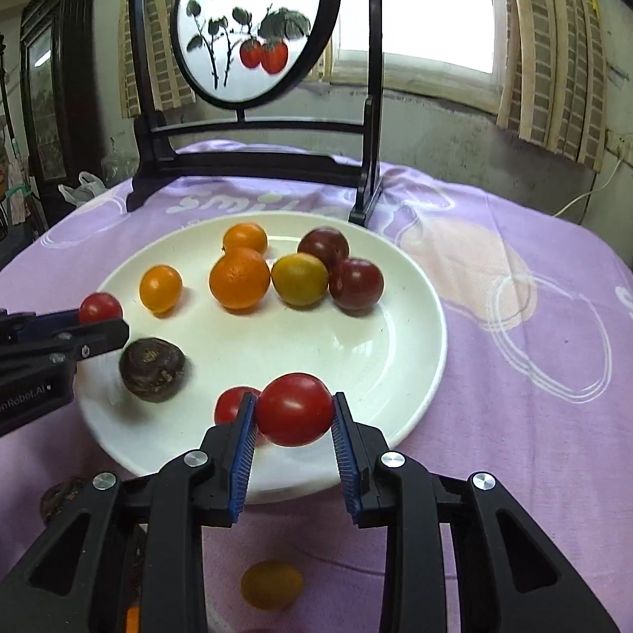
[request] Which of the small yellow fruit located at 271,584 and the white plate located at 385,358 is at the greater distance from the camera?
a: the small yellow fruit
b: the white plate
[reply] b
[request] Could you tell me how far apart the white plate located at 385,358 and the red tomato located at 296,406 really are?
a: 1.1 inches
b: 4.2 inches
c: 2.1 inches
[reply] b
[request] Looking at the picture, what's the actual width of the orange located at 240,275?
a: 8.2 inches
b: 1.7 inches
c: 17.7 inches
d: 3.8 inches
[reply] b
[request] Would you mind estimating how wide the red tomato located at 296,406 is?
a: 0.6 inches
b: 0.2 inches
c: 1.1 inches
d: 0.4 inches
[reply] c
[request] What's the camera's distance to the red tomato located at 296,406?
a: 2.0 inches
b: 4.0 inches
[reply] b
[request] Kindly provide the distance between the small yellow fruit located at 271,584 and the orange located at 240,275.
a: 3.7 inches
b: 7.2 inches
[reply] b
